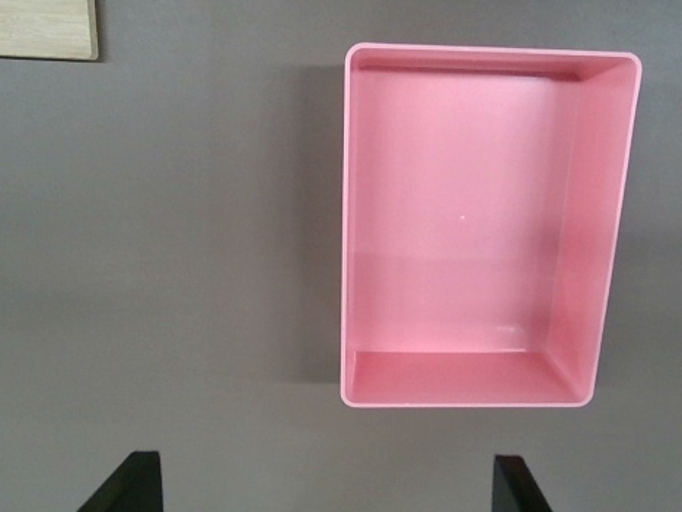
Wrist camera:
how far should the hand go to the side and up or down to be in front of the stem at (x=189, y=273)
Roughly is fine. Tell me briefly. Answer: I can't tell, because I don't see any stem.
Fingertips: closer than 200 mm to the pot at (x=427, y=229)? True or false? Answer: I don't see a pot.
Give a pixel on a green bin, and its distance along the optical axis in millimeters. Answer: I don't see any green bin in this image.
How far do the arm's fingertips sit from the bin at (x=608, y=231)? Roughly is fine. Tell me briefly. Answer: The gap is 410 mm.
